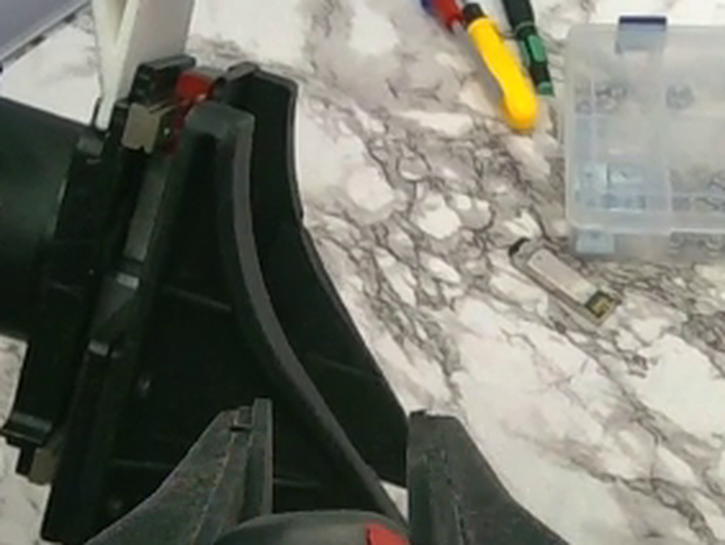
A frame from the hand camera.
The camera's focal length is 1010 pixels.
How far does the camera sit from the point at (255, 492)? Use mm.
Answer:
Looks like 119 mm.
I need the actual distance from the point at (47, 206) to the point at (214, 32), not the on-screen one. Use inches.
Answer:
The distance is about 17.2 in.
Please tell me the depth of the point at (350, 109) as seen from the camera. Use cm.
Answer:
Maybe 59.5 cm.
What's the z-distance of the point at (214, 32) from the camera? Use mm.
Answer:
Estimated at 644 mm.
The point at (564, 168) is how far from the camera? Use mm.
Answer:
About 554 mm.
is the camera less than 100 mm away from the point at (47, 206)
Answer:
no
